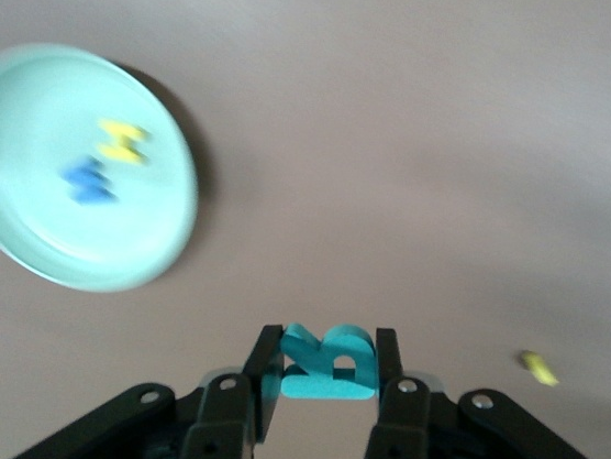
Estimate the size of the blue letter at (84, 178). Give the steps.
True size: about 3.7 cm
Edge pixels: (77, 163), (97, 202)
Size in the image = sqrt((97 - 77)^2 + (202 - 163)^2) = 44 px
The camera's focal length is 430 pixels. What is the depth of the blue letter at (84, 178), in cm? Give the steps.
Depth = focal length * true size / size in the image = 430 * 3.7 / 44 = 36.2 cm
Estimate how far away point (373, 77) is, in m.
0.336
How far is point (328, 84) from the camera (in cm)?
33.9
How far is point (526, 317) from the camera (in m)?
0.384
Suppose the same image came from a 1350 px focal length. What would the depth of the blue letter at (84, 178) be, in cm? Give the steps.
Depth = focal length * true size / size in the image = 1350 * 3.7 / 44 = 113.5 cm
